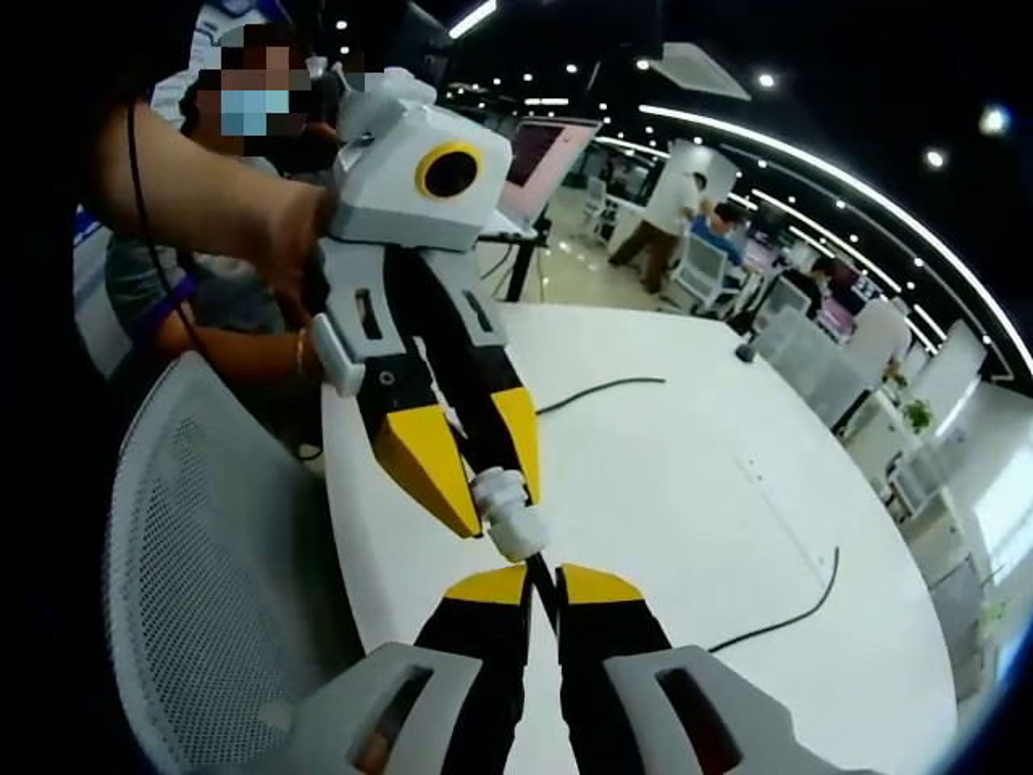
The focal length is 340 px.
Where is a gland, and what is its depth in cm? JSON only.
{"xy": [512, 506], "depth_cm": 11.0}
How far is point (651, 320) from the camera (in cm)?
83.0
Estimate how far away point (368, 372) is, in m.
0.109
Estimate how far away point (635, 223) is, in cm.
345.6
